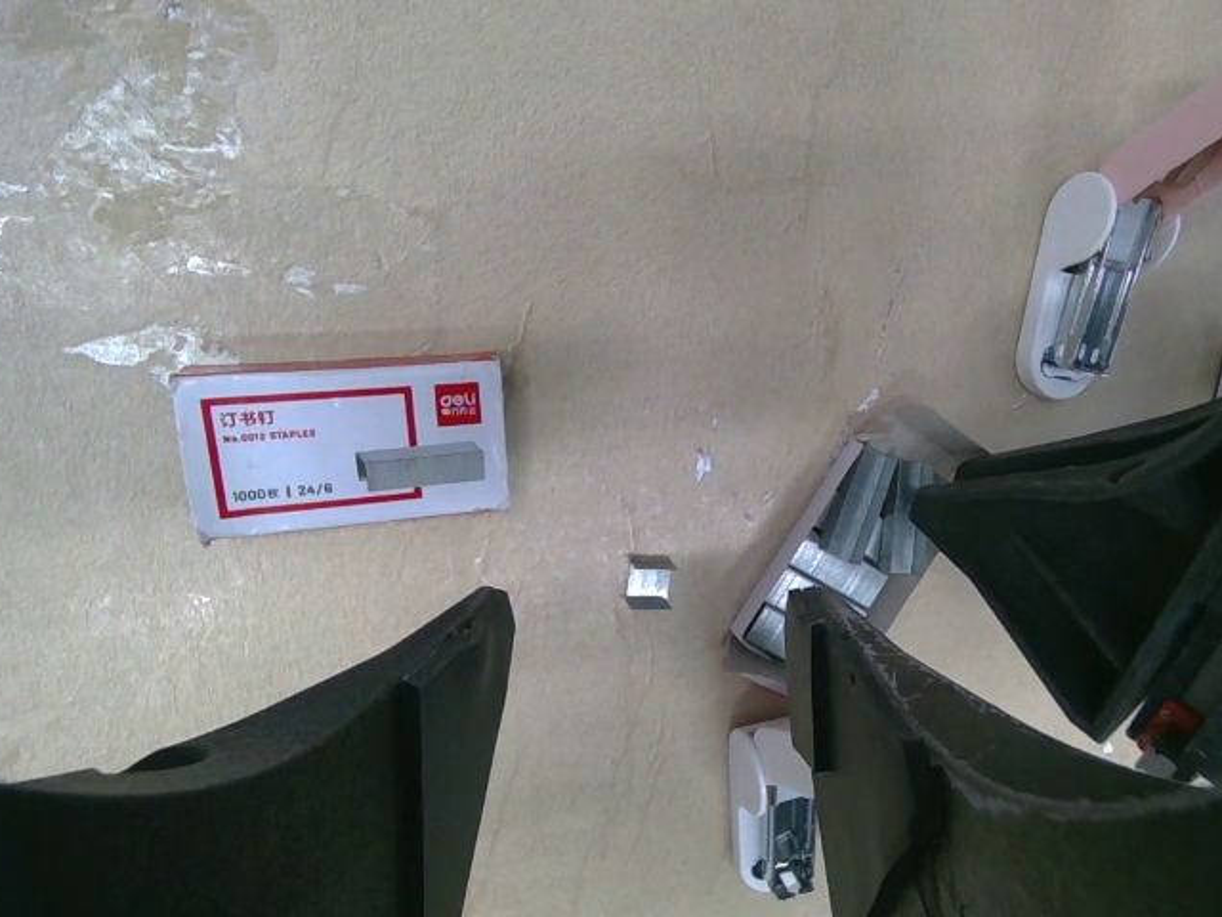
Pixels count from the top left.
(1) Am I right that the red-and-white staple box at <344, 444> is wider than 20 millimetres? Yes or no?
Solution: yes
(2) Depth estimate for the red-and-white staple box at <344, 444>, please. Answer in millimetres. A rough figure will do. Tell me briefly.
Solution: Roughly 184 millimetres from the viewpoint.
